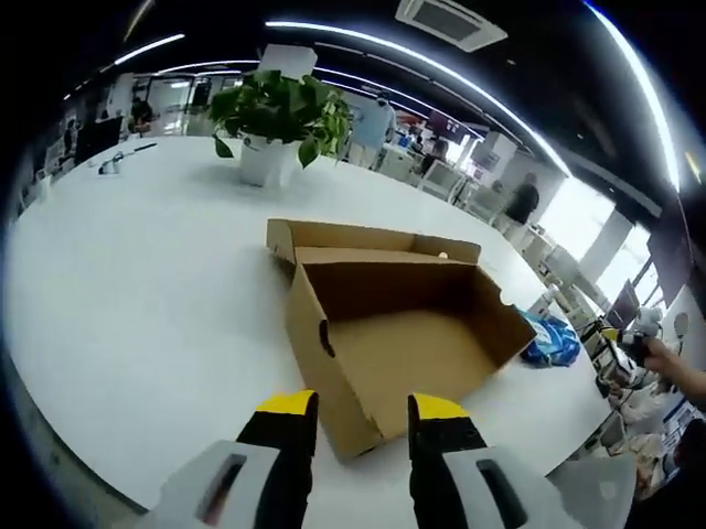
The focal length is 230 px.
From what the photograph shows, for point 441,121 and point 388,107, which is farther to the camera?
point 441,121

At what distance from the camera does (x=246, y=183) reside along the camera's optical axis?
1.563 feet

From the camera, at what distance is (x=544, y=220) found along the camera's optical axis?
3671 millimetres

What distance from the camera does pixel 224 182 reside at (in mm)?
448

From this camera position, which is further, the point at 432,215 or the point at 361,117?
the point at 361,117

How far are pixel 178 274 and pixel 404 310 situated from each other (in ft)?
1.05

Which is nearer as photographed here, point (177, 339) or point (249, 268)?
point (177, 339)

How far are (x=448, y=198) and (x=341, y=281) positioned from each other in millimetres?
2854

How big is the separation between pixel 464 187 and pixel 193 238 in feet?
12.53

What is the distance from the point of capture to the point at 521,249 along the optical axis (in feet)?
12.37

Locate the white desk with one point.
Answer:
(132, 287)

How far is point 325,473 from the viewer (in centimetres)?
14.7

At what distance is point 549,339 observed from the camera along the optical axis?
14.79 inches

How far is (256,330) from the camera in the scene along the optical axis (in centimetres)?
22.8

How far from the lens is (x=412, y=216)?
681 mm

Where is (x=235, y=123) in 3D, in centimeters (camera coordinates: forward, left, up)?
(32.4, 25.5, 32.5)

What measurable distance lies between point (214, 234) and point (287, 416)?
1.115 feet

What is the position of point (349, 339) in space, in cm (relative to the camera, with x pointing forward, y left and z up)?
(26.0, 1.7, -6.0)
